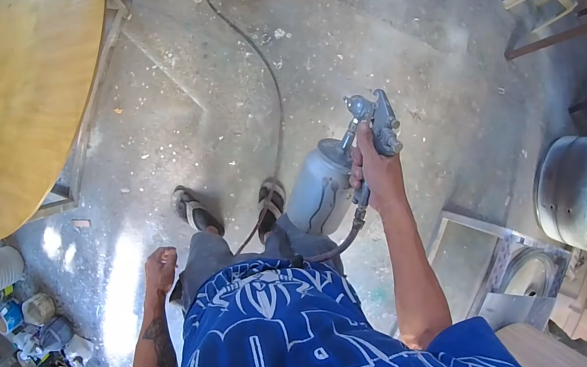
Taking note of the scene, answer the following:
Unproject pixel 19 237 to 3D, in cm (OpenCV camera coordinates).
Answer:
(-137.7, 29.9, 108.2)

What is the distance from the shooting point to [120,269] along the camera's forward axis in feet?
3.934

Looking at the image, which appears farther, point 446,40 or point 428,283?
point 446,40

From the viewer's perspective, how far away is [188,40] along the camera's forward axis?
1155 mm

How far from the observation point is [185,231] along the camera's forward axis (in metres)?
1.226

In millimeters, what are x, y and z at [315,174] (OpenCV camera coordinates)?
(36, -15, 502)

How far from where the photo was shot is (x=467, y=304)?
56.66 inches

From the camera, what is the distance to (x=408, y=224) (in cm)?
39.1

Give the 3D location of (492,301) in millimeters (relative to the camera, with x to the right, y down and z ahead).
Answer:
(704, 431, 880)

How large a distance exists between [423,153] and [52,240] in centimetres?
184.1

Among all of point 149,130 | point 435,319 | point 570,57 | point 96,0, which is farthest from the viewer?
point 570,57

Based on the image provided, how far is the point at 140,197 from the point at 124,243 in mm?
218

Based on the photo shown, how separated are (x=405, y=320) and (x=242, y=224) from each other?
3.133 feet

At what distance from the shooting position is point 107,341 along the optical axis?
4.128 ft

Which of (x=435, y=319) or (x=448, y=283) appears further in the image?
(x=448, y=283)

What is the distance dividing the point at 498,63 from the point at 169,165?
1.704 m

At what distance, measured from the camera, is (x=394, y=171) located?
0.405 metres

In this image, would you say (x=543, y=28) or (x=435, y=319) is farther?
(x=543, y=28)

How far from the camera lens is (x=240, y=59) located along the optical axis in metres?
1.198

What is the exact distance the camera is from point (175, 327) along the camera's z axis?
47.4cm

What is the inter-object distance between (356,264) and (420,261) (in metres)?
0.990

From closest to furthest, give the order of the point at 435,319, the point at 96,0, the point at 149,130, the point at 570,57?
the point at 435,319 < the point at 96,0 < the point at 149,130 < the point at 570,57

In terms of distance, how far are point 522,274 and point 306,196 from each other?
6.089 feet
